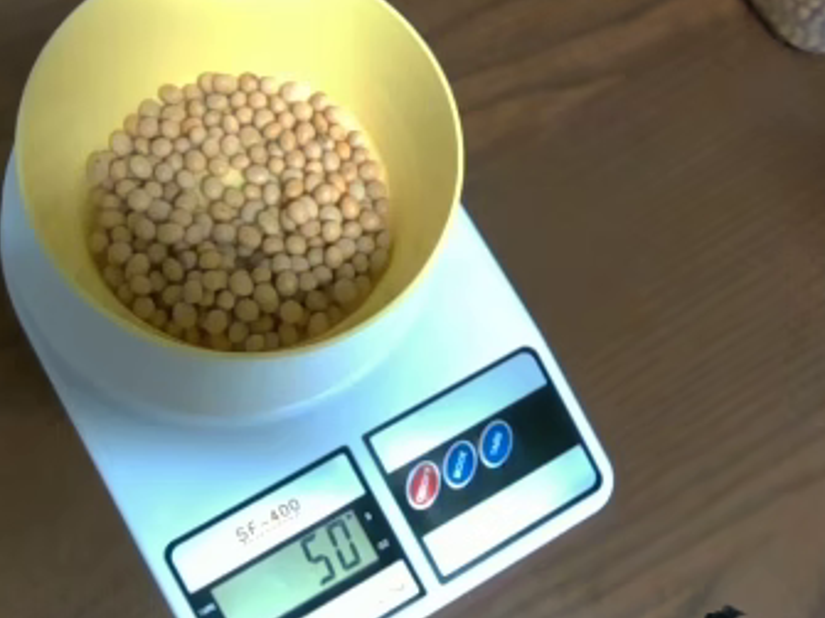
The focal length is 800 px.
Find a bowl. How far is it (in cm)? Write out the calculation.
Pixel: (230, 13)
Endpoints: (23, 192), (456, 120)
Span in pixels = sqrt((456 - 23)^2 + (192 - 120)^2) = 439 px
True span ≈ 11.7 cm
Depth = focal length * true span / span in pixels = 800 * 11.7 / 439 = 21.3 cm
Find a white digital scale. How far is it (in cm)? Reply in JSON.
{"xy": [323, 518], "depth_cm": 25.6}
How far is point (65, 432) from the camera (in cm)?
27.3
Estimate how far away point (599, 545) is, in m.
0.28
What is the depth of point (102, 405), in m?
0.25
